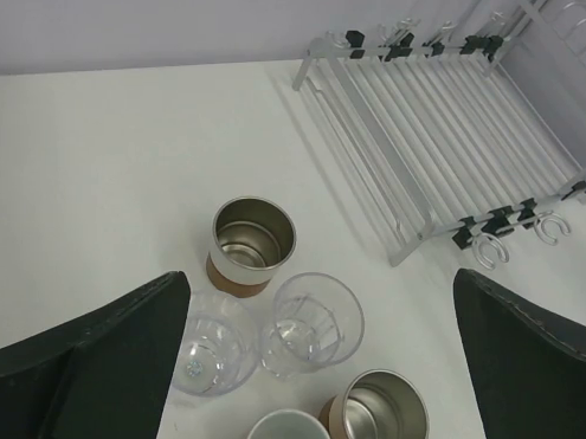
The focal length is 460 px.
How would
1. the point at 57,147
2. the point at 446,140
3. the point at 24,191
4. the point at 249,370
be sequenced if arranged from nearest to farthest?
1. the point at 249,370
2. the point at 24,191
3. the point at 57,147
4. the point at 446,140

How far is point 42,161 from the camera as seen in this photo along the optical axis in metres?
0.494

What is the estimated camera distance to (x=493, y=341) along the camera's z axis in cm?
11.2

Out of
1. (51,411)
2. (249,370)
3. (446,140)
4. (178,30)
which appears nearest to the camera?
(51,411)

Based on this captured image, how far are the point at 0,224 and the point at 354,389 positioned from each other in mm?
369

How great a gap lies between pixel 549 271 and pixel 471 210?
13.8 centimetres

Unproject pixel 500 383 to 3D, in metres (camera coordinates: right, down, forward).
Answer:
(0.049, 0.039, 0.107)

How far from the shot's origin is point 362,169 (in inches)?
24.66

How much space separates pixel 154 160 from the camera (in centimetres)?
53.6

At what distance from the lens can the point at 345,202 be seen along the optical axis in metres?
0.585

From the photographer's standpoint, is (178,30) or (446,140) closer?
(178,30)

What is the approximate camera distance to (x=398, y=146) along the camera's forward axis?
67.5 centimetres

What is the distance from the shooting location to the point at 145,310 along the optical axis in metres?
0.116

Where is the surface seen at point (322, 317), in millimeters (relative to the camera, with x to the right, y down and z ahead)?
(31, 100, 471)

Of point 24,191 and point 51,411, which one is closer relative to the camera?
point 51,411

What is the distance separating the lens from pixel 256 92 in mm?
643

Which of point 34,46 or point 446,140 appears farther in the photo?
point 446,140

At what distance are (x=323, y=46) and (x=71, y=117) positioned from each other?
332 mm

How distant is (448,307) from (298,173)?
246 millimetres

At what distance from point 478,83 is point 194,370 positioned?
0.711m

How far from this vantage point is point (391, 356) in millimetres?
490

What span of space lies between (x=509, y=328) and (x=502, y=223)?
0.506 m

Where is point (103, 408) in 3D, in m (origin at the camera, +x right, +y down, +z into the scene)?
(-0.038, 0.038, 0.094)
